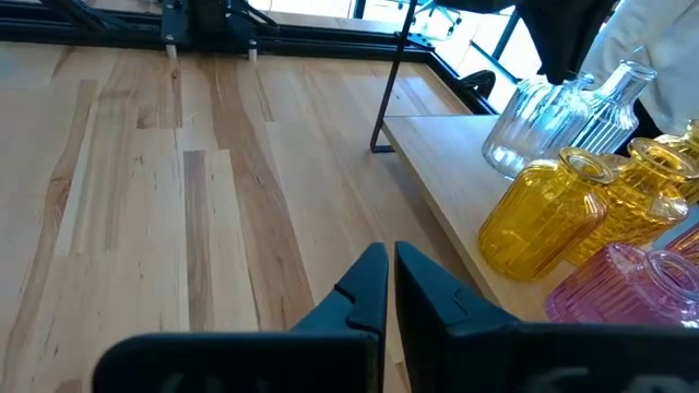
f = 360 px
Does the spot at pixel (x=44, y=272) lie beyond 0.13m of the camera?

Yes

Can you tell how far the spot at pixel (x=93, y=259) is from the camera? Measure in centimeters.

25.8cm

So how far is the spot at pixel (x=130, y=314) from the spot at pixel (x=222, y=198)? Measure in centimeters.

12.1cm

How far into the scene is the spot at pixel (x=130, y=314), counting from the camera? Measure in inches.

9.3in

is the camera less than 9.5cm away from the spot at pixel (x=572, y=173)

No

